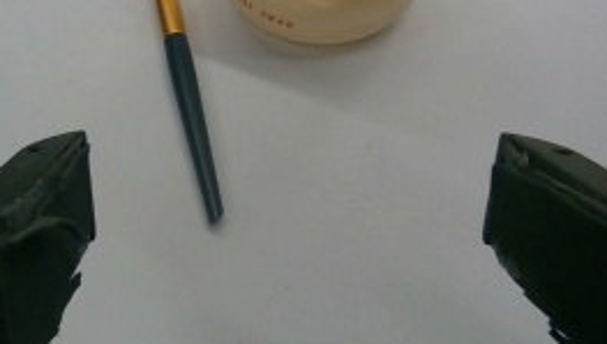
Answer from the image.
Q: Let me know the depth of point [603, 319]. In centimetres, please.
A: 8 centimetres
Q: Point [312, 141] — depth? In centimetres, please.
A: 23 centimetres
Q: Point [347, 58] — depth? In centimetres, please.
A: 26 centimetres
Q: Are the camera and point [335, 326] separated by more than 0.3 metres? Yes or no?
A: no
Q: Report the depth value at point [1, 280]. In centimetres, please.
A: 6 centimetres
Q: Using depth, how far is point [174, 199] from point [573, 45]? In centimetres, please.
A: 21 centimetres
